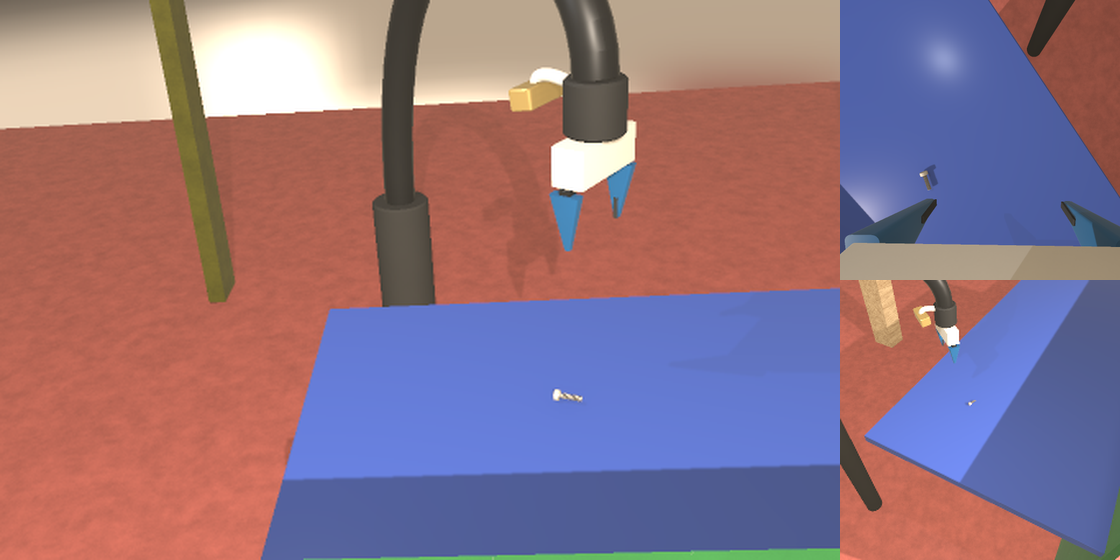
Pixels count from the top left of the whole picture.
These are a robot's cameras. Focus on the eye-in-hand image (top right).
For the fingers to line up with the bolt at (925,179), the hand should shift 11.1cm to the left.
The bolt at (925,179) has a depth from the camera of 27.8cm.
